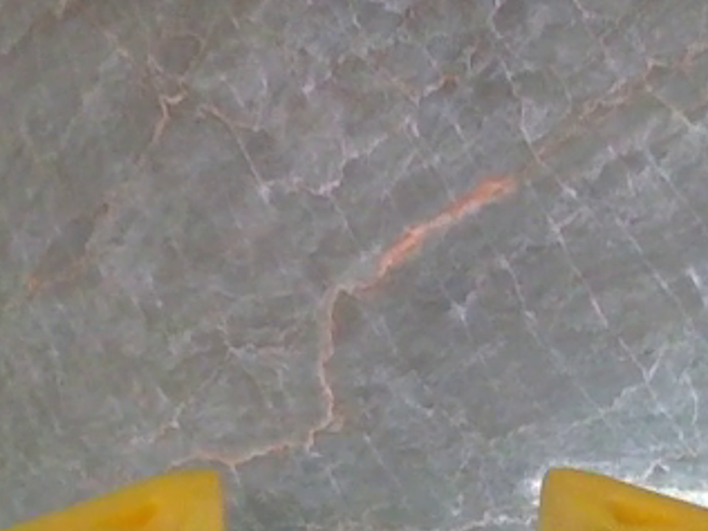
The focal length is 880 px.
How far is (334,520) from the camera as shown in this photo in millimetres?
302

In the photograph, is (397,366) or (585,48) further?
(397,366)

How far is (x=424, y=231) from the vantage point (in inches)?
9.96

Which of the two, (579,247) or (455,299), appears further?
(455,299)

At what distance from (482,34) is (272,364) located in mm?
136

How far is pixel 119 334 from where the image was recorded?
0.35 m

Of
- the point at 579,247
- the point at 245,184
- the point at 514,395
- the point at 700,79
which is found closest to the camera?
the point at 700,79

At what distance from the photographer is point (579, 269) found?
0.743 ft

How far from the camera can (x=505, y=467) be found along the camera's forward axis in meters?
0.26

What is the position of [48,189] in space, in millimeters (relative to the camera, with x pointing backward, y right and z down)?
(-362, -126, -32)

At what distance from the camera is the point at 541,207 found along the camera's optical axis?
9.02 inches

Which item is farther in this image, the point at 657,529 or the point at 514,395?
the point at 514,395

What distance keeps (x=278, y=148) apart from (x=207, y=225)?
45mm

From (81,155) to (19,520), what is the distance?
195 mm

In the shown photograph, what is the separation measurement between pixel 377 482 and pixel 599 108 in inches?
5.53

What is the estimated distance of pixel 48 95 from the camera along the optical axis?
0.35 meters

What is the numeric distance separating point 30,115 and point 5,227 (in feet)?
0.19

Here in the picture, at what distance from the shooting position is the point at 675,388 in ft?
0.72

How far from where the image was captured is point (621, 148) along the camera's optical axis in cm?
21.2

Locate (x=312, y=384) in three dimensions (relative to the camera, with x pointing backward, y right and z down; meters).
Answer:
(-0.294, -0.013, 0.038)

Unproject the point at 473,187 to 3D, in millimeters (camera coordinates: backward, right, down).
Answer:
(-240, 33, -22)

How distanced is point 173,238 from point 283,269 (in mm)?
53

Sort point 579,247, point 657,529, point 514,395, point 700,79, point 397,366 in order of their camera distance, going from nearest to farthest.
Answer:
1. point 657,529
2. point 700,79
3. point 579,247
4. point 514,395
5. point 397,366
